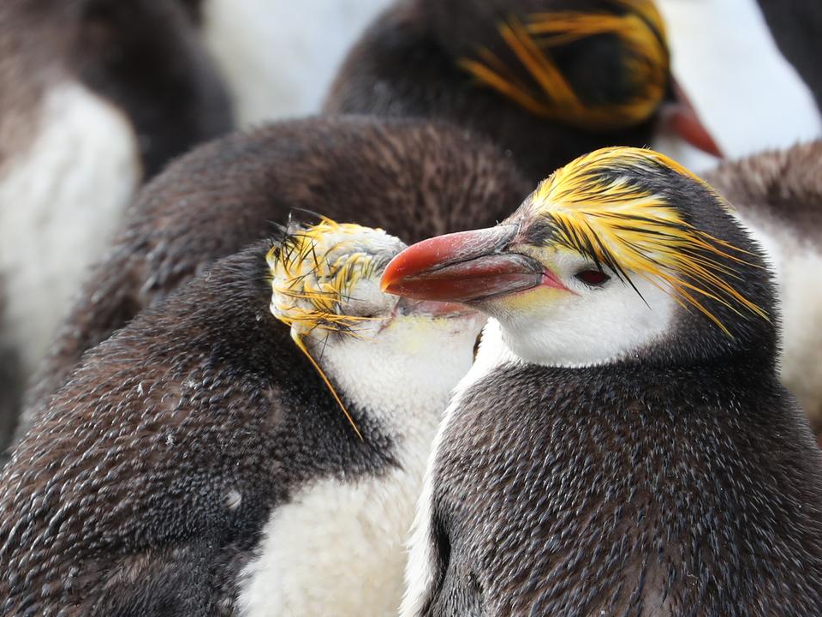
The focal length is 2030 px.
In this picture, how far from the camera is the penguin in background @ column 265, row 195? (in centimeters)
Its depth is about 87.8 cm.
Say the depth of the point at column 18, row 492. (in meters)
Its depth is about 0.714 m.
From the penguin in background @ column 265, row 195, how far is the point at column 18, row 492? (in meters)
Roughly 0.210 m.
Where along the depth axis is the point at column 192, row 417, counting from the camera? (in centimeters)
Roughly 71.3 cm from the viewpoint.
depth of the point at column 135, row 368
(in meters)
Around 0.737 m.
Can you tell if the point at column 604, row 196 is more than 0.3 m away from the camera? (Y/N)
Y
